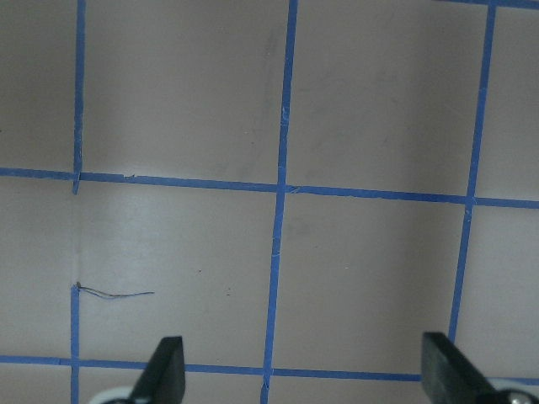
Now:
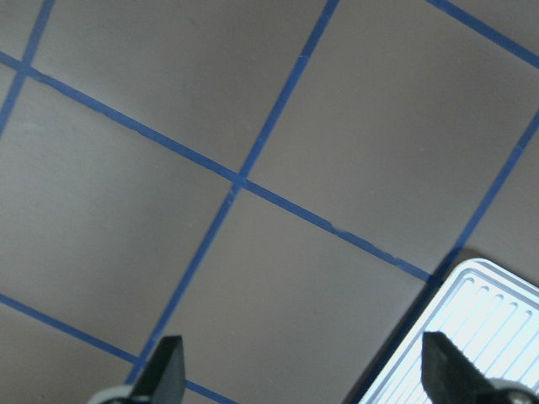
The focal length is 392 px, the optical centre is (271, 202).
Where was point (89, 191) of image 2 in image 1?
[359, 258]
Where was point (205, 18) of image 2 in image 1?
[402, 94]
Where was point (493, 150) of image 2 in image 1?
out of view
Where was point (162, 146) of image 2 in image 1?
[403, 200]
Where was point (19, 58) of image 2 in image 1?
[276, 182]
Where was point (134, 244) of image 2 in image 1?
[406, 285]
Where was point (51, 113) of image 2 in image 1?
[312, 212]
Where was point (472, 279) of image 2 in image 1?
out of view
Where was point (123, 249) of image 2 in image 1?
[399, 292]
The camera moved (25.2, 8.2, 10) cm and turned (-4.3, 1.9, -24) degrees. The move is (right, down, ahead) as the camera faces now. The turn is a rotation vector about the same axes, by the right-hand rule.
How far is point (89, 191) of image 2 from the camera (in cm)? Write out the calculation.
In image 1: (359, 258)
Lens distortion: small
Without the rotation = (359, 258) rotated by (4.3, -1.9, 24) degrees = (321, 257)
Disparity in x = 321 - 89 = 232 px
Pixels from centre = 321 - 271 = 50 px
Depth = (focal length * move right - pixels from centre * move ahead) / disparity = (392 * 25.2 - 50 * 10) / 232 = (9878.4 - 500) / 232 = 9378.4 / 232 = 40.4 cm
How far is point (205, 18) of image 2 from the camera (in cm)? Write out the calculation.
In image 1: (402, 94)
Lens distortion: small
Without the rotation = (402, 94) rotated by (4.3, -1.9, 24) degrees = (429, 125)
Disparity in x = 429 - 205 = 224 px
Pixels from centre = 429 - 271 = 158 px
Depth = (focal length * move right - pixels from centre * move ahead) / disparity = (392 * 25.2 - 158 * 10) / 224 = (9878.4 - 1580) / 224 = 8298.4 / 224 = 37.0 cm
